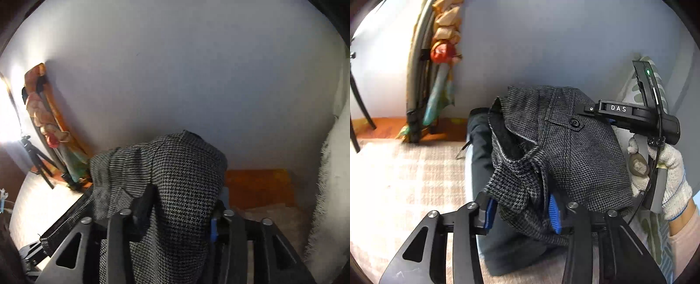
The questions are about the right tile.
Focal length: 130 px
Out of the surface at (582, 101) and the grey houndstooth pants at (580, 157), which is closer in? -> The grey houndstooth pants at (580, 157) is closest.
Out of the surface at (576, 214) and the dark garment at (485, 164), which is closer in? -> The surface at (576, 214) is closest.
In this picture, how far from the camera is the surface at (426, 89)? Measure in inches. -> Roughly 6.7 in.
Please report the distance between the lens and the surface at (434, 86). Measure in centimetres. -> Maybe 17.0 cm.
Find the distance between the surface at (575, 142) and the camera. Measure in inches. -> Close to 7.3 in.
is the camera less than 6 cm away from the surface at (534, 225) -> No.
